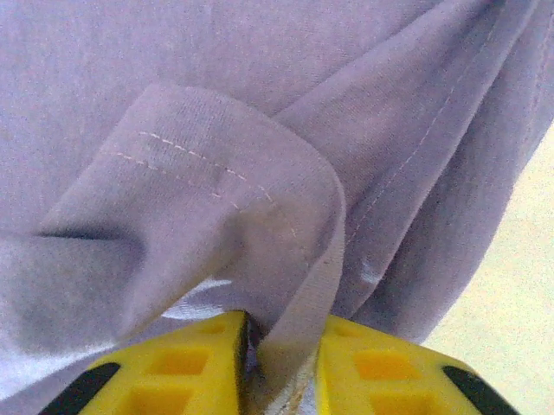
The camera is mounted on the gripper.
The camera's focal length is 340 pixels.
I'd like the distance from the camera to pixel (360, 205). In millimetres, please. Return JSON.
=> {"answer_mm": 104}
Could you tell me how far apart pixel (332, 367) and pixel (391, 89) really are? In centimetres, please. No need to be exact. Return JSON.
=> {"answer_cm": 8}
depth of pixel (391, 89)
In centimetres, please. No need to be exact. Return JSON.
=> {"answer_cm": 10}
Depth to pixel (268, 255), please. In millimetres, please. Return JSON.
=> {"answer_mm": 93}
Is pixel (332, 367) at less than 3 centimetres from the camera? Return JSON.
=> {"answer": false}
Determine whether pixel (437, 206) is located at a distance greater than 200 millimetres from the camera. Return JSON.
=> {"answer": false}
